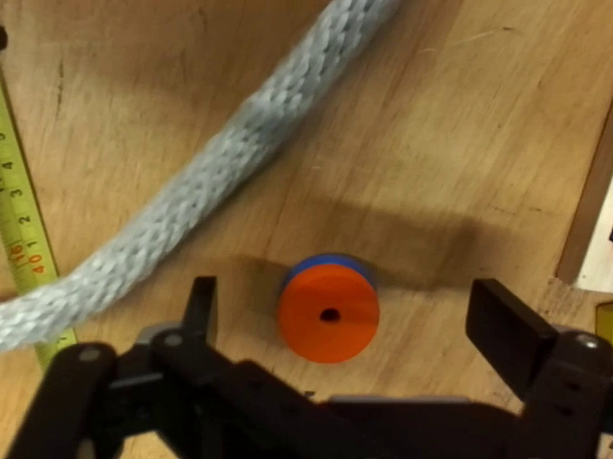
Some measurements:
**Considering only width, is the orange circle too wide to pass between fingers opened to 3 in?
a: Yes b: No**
b

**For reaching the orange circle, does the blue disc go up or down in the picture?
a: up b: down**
b

